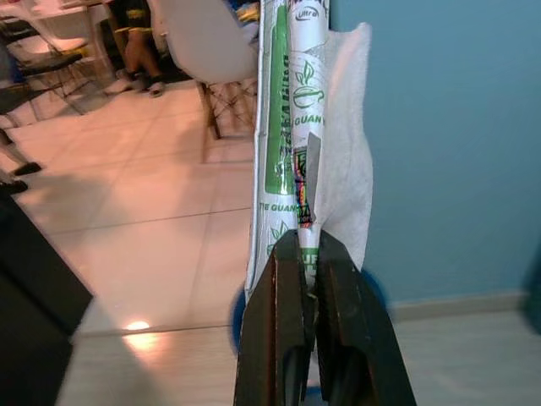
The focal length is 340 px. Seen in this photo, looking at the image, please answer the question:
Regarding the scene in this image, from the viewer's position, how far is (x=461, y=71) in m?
0.482

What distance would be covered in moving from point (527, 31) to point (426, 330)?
0.679 m

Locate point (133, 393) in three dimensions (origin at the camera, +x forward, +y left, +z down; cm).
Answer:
(83.6, 33.8, 47.9)

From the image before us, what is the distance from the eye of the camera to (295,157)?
0.342ft

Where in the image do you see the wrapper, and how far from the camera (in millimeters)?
(297,110), 107 millimeters

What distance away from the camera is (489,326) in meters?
0.840

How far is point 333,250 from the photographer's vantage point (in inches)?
3.47

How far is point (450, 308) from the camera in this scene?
33.66 inches

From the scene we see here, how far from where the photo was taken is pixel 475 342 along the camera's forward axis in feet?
2.692

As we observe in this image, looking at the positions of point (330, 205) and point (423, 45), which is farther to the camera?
point (423, 45)

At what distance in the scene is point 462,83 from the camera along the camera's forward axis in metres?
0.494

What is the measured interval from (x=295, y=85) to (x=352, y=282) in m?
0.064

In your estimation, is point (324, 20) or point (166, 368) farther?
point (166, 368)

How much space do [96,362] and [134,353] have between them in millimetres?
103

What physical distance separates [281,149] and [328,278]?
1.96 inches

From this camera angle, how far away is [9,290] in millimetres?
807

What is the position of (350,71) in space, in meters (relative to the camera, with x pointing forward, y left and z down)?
(0.133, -0.030, -0.049)

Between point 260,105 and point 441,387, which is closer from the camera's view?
point 260,105
